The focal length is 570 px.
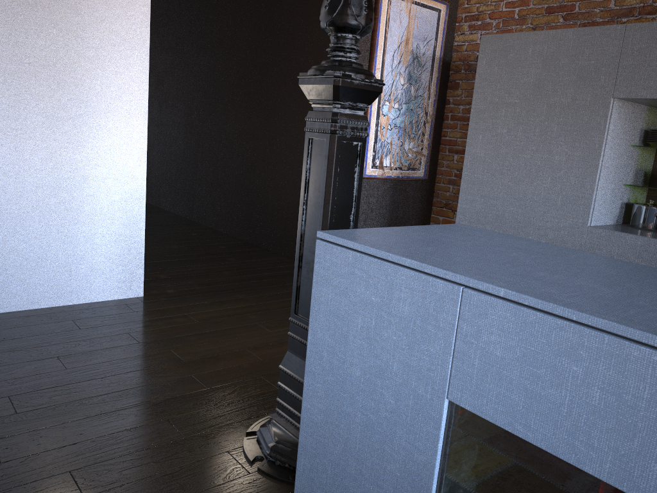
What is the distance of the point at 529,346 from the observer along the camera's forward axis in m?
1.05

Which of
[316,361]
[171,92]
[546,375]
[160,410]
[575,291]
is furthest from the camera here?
[171,92]

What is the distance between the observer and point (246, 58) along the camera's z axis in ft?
17.1

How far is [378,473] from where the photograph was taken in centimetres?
138

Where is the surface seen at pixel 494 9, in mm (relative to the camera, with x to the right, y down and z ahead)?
(1304, -1886, 4457)

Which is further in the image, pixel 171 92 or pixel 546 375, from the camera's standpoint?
pixel 171 92

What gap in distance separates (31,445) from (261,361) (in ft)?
3.51

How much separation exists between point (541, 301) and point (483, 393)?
0.23 meters

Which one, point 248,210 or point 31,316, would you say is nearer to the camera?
point 31,316

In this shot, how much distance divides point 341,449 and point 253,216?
3961 millimetres

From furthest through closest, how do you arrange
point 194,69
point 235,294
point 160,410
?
point 194,69, point 235,294, point 160,410

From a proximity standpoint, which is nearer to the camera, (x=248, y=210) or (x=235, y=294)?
(x=235, y=294)

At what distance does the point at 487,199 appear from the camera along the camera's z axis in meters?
3.79

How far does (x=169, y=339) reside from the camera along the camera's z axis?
2.87 meters

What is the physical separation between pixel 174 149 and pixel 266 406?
4.84 meters

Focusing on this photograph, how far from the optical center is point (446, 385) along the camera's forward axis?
1204 mm

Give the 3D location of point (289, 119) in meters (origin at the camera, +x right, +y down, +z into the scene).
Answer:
(-0.33, -1.09, 4.77)

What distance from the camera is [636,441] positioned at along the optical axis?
0.91 meters

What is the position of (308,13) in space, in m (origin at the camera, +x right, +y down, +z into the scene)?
(-0.15, -1.86, 4.48)

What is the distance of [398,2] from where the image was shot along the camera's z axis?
167 inches

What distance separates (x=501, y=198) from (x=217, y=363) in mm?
2138

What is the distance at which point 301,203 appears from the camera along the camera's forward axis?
1844mm

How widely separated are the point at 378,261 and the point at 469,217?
2724mm
